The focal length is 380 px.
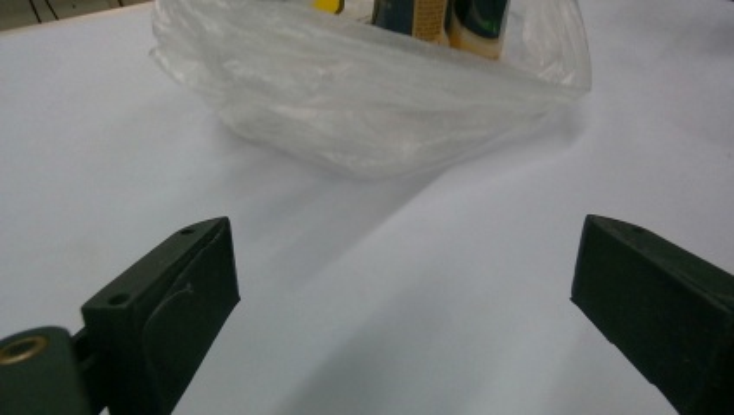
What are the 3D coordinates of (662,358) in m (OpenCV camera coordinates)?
(0.055, 0.028, 0.070)

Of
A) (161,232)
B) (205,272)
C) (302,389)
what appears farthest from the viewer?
(161,232)

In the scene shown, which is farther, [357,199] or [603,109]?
[603,109]

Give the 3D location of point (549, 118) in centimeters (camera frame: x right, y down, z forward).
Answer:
(12.8, -6.3, 26.4)

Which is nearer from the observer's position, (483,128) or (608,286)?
(608,286)

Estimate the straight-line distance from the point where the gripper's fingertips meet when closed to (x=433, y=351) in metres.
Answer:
0.07

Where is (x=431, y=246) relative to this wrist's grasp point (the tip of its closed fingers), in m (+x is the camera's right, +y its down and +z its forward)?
(0.022, 0.012, 0.073)

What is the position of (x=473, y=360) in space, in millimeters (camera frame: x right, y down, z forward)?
(42, 61, 150)

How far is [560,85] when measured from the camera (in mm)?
278

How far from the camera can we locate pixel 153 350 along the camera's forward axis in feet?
0.20

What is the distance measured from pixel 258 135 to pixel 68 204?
0.353ft

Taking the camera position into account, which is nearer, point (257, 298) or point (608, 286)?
point (608, 286)

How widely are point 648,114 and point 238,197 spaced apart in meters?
0.29

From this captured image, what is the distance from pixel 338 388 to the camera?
0.14 m

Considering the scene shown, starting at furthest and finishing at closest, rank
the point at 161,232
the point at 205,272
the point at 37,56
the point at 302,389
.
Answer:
the point at 37,56 > the point at 161,232 > the point at 302,389 > the point at 205,272

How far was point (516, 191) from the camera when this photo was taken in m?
0.21

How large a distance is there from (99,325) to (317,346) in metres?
0.10

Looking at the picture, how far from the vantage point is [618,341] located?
0.263 ft

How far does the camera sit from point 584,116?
26.6 centimetres

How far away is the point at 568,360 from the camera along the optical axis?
152 mm

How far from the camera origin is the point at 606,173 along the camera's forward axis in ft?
0.75

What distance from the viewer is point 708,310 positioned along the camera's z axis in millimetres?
61

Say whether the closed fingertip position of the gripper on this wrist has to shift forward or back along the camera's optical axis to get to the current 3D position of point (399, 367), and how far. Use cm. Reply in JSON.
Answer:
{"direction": "forward", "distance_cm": 3.3}

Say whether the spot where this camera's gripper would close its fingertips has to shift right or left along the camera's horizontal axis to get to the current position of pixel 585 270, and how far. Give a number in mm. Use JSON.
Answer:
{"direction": "right", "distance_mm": 43}

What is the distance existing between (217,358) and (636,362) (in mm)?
136

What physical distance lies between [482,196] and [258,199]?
0.404ft

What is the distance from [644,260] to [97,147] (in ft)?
0.90
